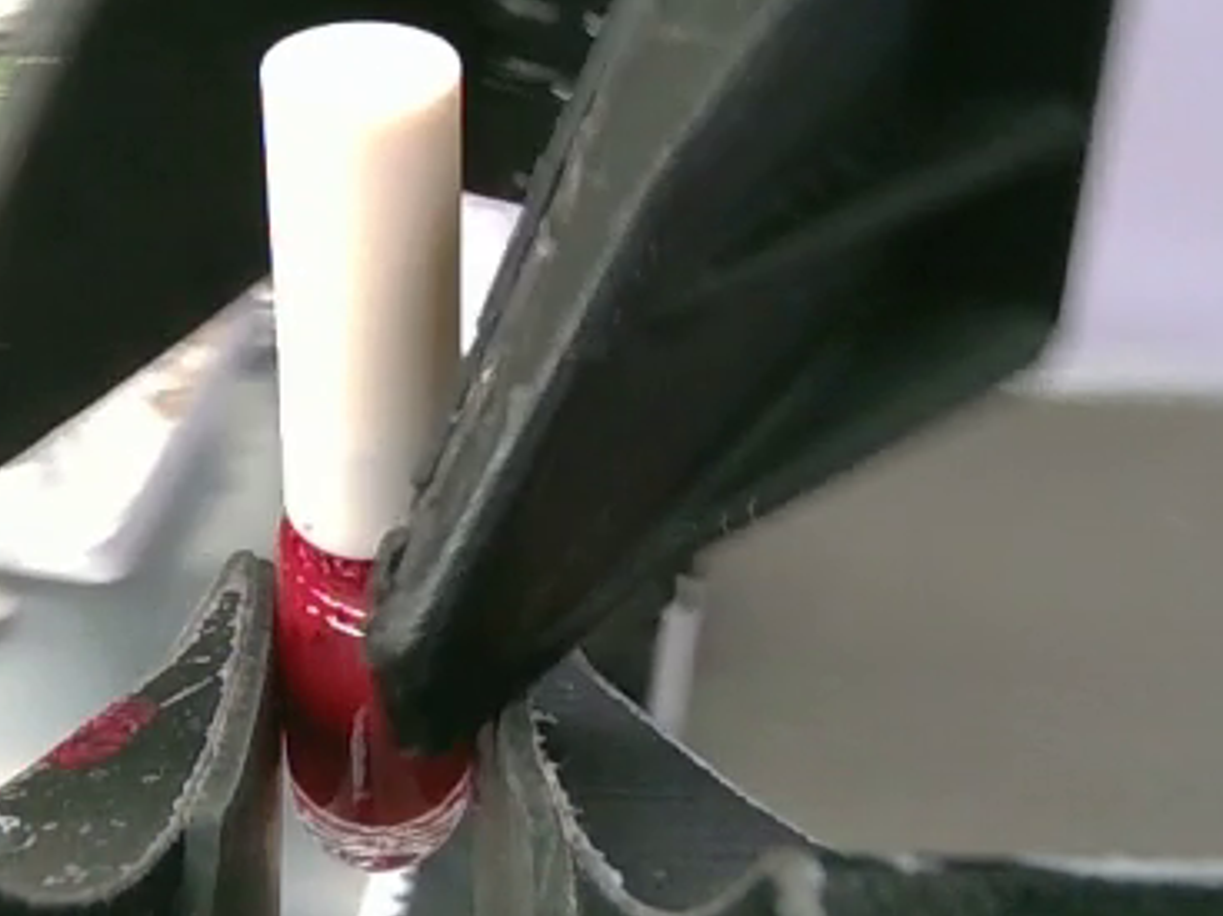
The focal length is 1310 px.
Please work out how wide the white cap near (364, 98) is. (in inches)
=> It measures about 0.6 inches.
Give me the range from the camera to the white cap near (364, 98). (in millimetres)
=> Around 89 millimetres.
